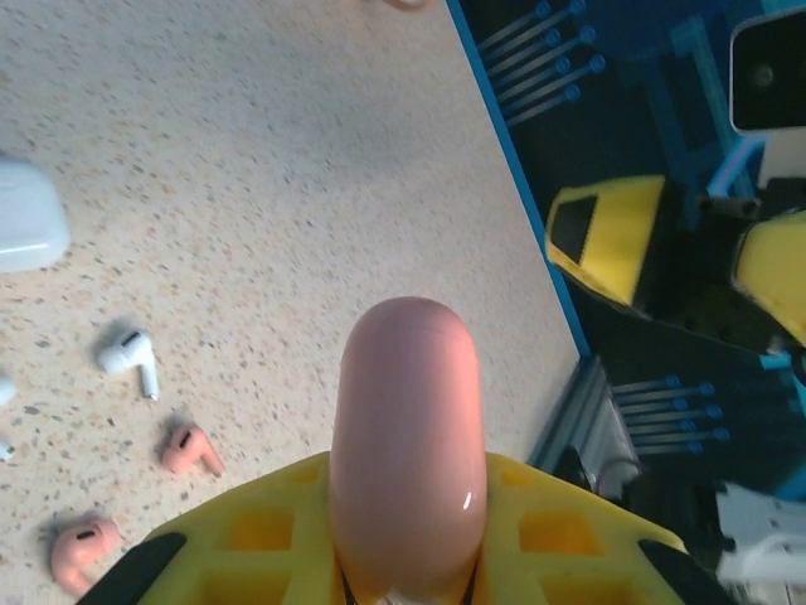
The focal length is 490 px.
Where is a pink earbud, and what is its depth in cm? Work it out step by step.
Position in the image: (189, 446)
Endpoints: (193, 464), (195, 425)
Apparent size = √((195 − 193)² + (464 − 425)²) = 39 px
Real size ≈ 1.8 cm
Distance = focal length × real size ÷ apparent size = 490 × 1.8 ÷ 39 = 22.6 cm
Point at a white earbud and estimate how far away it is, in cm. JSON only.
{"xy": [132, 349], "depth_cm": 21.1}
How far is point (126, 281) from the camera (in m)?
0.229
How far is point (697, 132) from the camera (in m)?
0.582
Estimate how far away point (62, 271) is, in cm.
20.9
